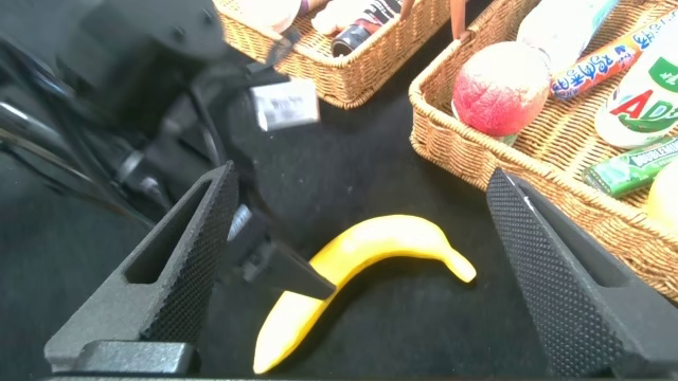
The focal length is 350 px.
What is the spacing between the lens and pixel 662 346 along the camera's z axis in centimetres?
6.5

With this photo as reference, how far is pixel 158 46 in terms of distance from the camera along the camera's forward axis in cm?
15.3

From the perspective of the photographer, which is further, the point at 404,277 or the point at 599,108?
the point at 599,108

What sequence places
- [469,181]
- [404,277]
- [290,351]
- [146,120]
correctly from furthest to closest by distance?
[469,181] → [404,277] → [290,351] → [146,120]

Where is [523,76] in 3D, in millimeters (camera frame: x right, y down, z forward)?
(131, -83, 240)

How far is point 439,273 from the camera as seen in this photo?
28.4cm

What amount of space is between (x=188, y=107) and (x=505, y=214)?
16.5cm

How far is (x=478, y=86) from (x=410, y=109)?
0.425ft

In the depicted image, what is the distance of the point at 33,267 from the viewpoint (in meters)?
0.37

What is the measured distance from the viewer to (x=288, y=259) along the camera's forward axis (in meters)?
0.21

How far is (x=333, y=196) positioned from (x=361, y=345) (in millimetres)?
139

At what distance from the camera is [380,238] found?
0.28m

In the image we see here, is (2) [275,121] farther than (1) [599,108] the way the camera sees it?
No

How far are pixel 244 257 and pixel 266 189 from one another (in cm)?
16.1

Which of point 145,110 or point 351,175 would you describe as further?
point 351,175

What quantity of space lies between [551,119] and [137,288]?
0.37m

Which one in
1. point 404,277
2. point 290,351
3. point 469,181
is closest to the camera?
point 290,351

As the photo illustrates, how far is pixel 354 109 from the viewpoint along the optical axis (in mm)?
389

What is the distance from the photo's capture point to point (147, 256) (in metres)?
0.09

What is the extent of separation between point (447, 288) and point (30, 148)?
28.6 cm

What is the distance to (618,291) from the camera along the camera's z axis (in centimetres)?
7.6

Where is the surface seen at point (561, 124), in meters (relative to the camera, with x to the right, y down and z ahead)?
(0.213, -0.066, 0.323)

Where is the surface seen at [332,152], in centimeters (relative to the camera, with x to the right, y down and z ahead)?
(-0.5, -4.4, 36.7)
